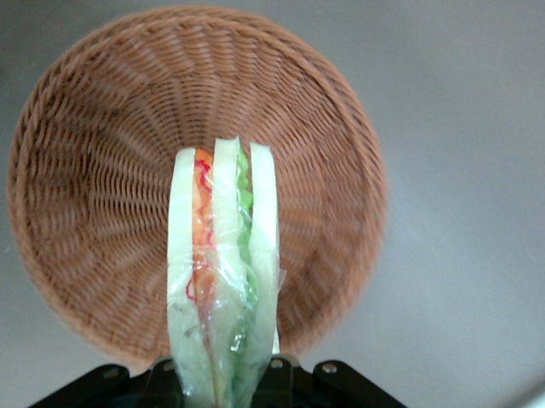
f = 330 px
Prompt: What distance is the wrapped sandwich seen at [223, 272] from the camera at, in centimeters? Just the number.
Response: 12

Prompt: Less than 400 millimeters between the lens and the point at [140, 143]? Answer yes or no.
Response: Yes

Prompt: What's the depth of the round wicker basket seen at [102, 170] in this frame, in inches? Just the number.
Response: 11

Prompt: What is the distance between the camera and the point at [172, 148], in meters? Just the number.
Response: 0.29

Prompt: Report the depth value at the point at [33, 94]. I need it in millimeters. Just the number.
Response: 239

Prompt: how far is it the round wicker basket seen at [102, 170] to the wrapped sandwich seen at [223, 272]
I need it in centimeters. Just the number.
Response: 22

